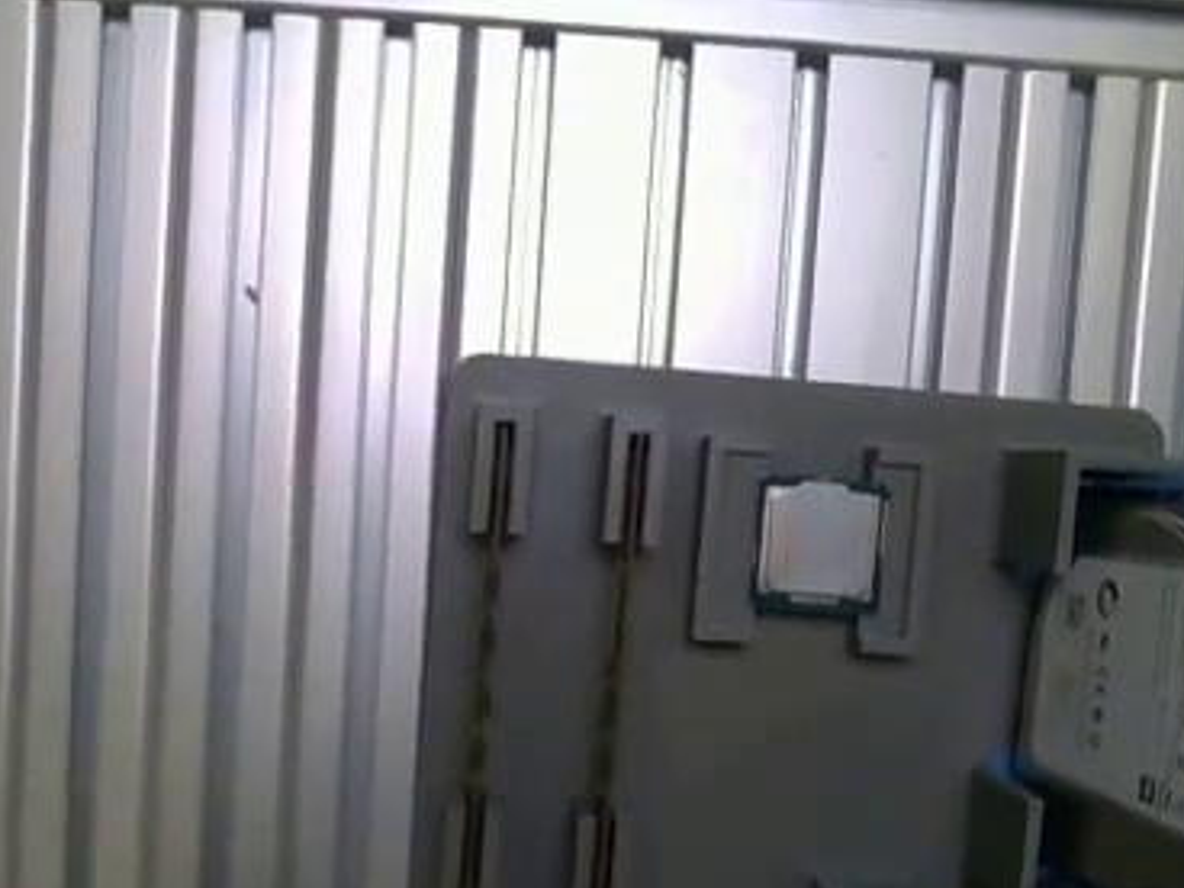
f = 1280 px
I'm curious how wide the small square silver processor chip seen at column 815, row 545 is.
Answer:
0.033 m
Could you work out the distance between the flat grey plastic tray seen at column 767, row 812 and the ribbed aluminium table seen at column 123, row 571?
Answer:
0.198 m
Looking at this photo, what's the depth of the ram seen at column 612, row 670?
Answer:
0.361 m
